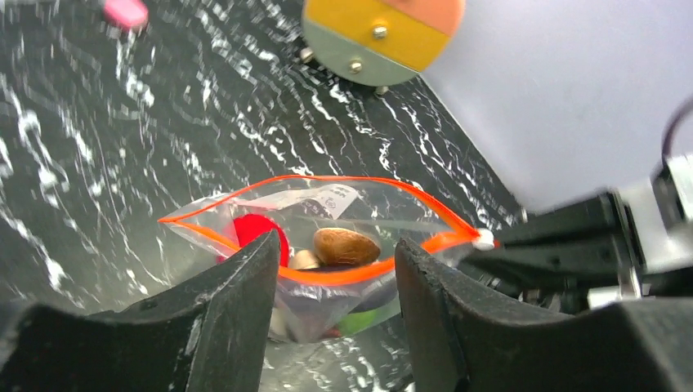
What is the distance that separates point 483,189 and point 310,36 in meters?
0.437

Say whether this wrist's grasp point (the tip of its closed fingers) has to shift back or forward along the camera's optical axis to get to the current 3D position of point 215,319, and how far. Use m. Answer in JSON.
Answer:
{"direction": "back", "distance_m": 0.071}

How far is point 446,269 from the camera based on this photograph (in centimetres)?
10.4

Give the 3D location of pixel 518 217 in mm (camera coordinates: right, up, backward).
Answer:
(367, -38, -724)

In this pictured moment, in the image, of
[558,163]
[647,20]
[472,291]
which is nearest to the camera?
[472,291]

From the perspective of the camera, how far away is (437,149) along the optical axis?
0.695 meters

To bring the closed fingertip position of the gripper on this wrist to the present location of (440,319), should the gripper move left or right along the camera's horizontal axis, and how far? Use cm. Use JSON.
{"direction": "right", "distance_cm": 2.5}

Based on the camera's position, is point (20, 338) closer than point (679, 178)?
Yes

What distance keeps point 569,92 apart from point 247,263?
2.316 ft

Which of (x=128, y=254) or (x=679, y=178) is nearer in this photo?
(x=679, y=178)

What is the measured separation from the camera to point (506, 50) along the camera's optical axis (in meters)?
0.663

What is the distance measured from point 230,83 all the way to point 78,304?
355 millimetres

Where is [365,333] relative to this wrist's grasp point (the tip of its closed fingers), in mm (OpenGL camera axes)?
(36, -163, -327)

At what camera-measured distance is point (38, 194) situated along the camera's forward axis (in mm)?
375

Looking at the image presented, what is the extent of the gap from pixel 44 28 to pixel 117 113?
0.145 metres

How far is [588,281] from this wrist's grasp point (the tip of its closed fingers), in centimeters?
21.8

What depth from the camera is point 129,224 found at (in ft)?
1.323

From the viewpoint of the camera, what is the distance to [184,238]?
40.8 cm

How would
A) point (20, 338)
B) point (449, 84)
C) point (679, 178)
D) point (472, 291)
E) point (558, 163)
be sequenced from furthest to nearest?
point (449, 84) > point (558, 163) > point (679, 178) > point (472, 291) > point (20, 338)

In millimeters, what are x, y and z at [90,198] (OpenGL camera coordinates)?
(-283, 1, -396)

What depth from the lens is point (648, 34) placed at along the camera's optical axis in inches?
20.47

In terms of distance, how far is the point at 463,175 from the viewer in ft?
2.296

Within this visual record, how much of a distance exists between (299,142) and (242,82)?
0.429ft

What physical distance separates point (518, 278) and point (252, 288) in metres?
0.257

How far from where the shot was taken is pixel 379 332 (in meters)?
0.485

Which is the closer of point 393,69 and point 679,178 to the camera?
point 679,178

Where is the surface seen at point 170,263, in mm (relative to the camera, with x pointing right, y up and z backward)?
(-196, -74, -406)
